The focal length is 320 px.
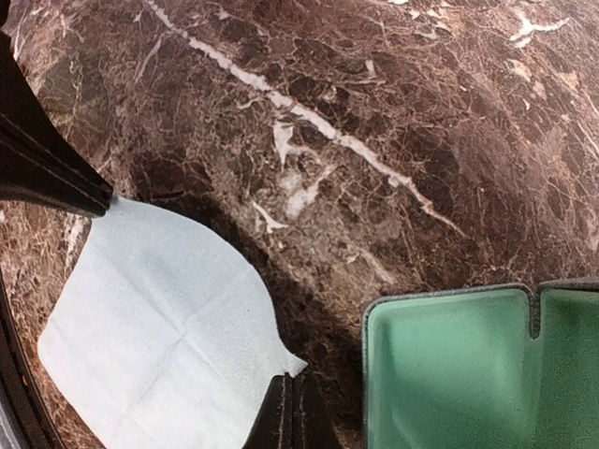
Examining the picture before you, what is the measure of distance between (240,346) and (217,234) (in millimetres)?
48

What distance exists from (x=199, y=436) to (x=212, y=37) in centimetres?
20.3

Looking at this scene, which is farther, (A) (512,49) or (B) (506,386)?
(A) (512,49)

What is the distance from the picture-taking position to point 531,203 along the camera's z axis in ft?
0.37

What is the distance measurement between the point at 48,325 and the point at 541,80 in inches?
11.88

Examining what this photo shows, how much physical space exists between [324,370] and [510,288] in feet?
0.25

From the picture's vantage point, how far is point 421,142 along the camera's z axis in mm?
126

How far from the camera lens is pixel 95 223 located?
14.3 centimetres

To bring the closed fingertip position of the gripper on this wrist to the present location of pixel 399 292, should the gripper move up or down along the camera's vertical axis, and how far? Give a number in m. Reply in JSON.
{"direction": "up", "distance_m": 0.026}

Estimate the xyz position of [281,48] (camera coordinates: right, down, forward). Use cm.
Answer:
(-0.5, -9.0, 14.7)

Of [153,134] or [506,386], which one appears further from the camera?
[153,134]

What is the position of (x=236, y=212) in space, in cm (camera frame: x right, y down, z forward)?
(-2.3, -0.5, 13.4)

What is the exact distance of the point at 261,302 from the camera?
12.3cm

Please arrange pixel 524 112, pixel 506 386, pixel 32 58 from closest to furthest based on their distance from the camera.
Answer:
pixel 506 386 < pixel 524 112 < pixel 32 58

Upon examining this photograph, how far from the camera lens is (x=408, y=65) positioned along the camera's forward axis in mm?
134

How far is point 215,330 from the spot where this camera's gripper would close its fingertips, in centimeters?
4.4

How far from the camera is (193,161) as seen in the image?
14.2 cm

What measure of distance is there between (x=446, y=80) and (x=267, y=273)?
0.397 ft

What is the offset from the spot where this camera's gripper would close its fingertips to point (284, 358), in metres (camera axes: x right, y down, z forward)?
(-0.003, 0.000, 0.024)

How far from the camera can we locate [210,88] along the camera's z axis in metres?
0.15

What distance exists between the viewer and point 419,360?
0.11 m

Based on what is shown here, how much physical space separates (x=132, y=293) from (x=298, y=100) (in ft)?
0.38

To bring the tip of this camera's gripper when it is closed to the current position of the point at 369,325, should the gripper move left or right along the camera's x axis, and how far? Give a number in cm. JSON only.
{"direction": "right", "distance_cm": 2.6}

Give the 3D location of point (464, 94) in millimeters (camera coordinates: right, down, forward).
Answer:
(81, -61, 127)

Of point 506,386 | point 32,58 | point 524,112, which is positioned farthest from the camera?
point 32,58

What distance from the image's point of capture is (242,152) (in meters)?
0.14

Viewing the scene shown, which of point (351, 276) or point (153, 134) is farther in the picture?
point (153, 134)
